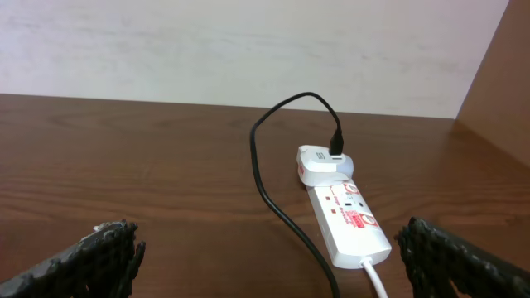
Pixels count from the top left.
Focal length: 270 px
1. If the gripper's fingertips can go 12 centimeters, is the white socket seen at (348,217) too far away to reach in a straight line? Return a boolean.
true
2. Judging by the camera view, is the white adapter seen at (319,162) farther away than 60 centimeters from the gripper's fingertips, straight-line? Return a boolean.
false
